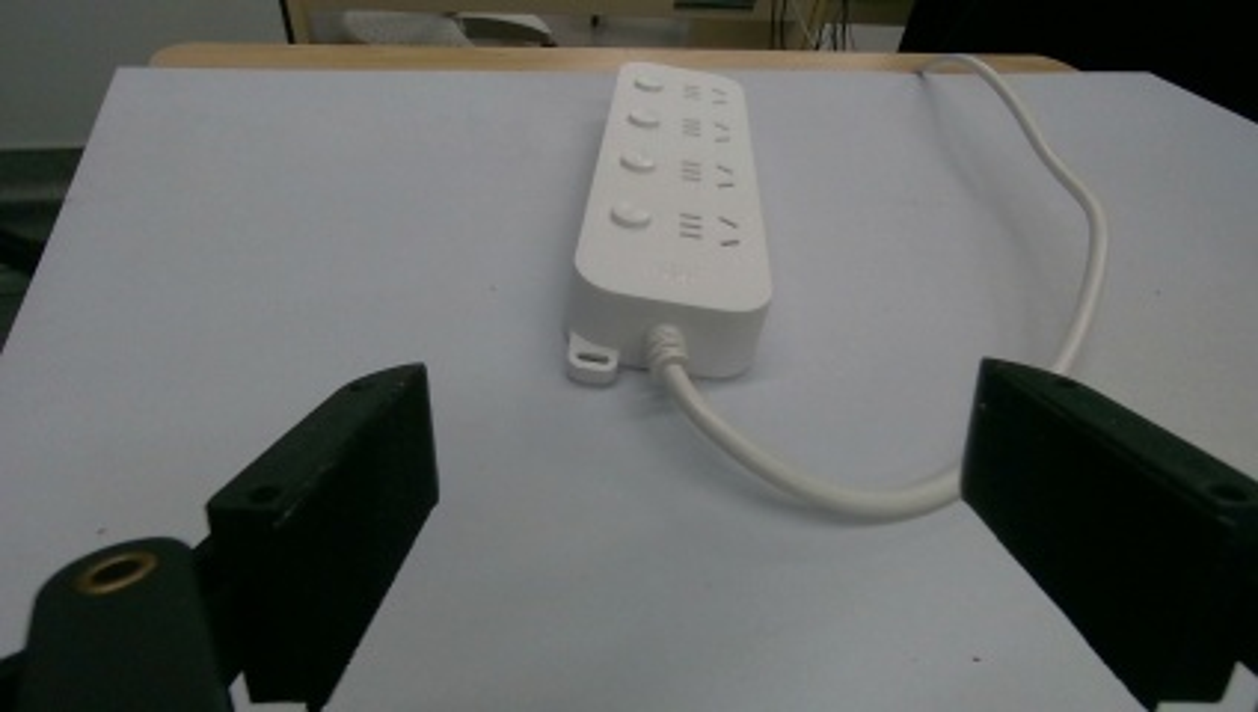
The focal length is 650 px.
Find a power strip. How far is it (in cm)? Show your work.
Pixel: (669, 247)
Opposite edges: (585, 217), (763, 247)
Size in pixels = √((763 − 585)² + (247 − 217)²) = 181 px
Real size ≈ 6.5 cm
Distance from the camera = focal length × real size ÷ size in pixels = 650 × 6.5 ÷ 181 = 23.3 cm
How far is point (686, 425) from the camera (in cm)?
20.9
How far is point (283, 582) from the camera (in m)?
0.064
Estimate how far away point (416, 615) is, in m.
0.154
